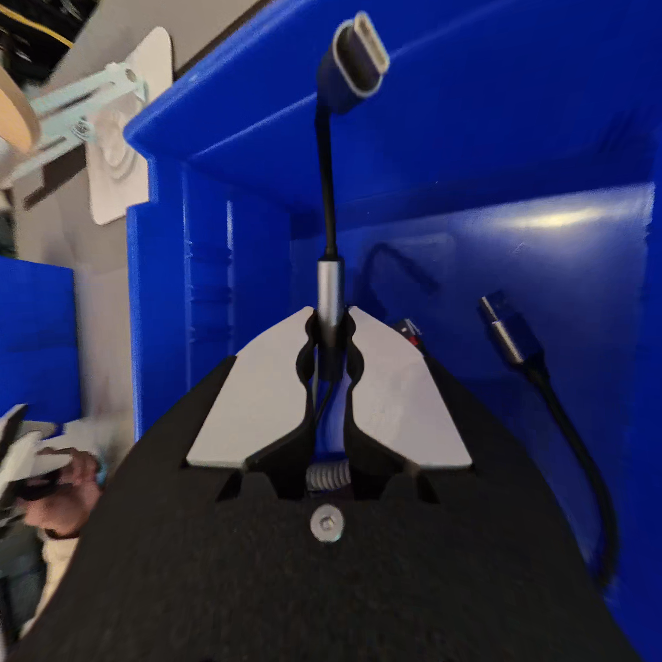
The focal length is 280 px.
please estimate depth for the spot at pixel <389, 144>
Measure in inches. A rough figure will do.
The depth is 5 inches.
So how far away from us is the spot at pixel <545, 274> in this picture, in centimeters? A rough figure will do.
It's about 13 centimeters away.
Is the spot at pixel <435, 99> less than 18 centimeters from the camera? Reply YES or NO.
YES
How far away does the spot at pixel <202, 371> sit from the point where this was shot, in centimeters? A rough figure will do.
Maybe 16 centimeters.
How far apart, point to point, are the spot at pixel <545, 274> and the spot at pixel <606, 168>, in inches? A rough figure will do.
Best guess: 2 inches.
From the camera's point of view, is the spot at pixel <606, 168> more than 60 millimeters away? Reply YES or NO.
YES
